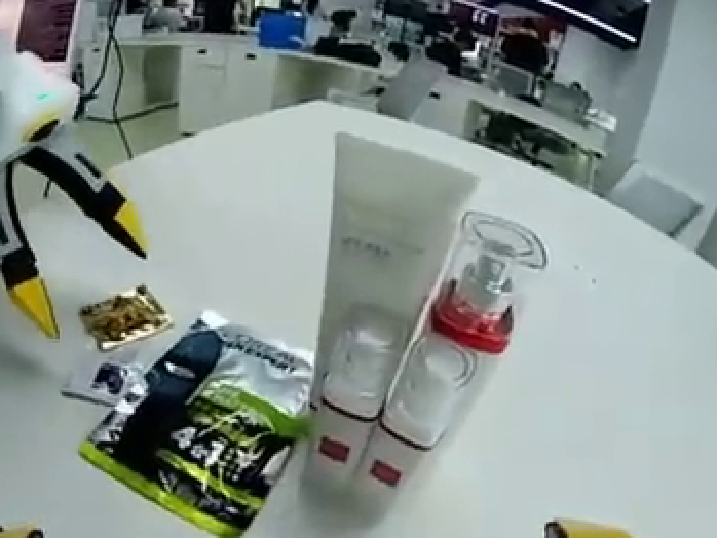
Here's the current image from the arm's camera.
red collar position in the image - [463, 341]
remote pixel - not in the image
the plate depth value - plate not visible
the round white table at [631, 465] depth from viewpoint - 29.5 cm
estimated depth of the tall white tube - 19.5 cm
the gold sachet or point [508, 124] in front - the gold sachet
